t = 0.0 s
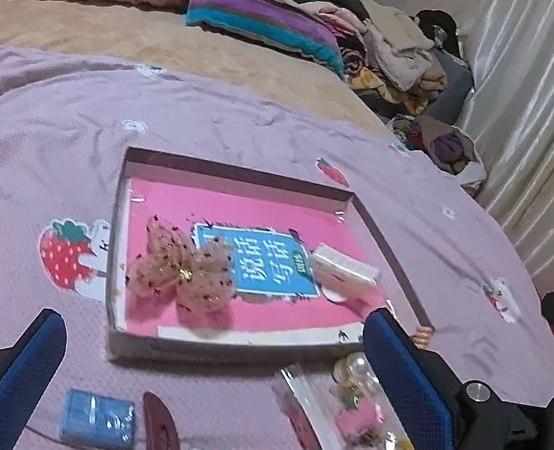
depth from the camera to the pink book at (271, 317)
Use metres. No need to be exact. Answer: 0.32 m.
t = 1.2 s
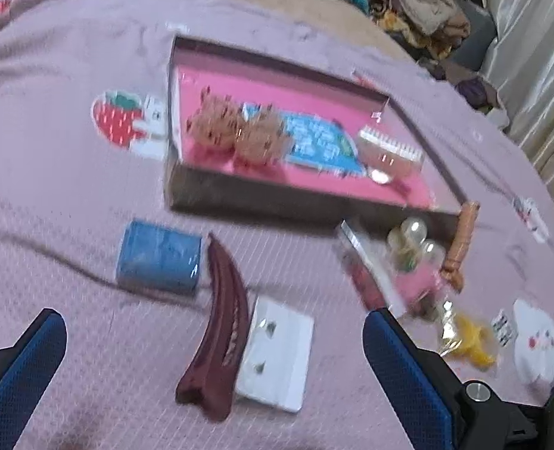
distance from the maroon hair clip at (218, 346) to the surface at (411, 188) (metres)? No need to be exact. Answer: 0.30 m.
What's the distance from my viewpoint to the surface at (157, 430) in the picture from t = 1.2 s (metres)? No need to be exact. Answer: 0.15 m.
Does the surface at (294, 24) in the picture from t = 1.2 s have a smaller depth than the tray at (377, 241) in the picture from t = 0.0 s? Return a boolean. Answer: False
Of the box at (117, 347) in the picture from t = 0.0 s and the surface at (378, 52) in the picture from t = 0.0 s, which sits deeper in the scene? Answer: The surface at (378, 52) in the picture from t = 0.0 s.
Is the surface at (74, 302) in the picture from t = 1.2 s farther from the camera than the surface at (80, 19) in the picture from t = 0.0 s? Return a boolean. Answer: False
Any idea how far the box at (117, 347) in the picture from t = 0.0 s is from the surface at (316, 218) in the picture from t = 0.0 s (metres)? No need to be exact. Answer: 0.32 m.
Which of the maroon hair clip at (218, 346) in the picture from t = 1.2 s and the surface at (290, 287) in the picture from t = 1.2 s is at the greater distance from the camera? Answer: The surface at (290, 287) in the picture from t = 1.2 s.
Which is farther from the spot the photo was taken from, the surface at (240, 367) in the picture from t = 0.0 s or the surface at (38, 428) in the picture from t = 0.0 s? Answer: The surface at (240, 367) in the picture from t = 0.0 s.
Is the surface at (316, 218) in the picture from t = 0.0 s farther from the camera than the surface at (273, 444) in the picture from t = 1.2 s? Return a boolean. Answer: True
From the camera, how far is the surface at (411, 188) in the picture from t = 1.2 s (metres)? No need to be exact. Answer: 0.39 m.
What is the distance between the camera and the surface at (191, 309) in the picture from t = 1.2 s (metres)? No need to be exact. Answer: 0.20 m.
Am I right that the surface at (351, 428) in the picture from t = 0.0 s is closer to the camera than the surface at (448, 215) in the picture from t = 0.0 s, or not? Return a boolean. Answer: True
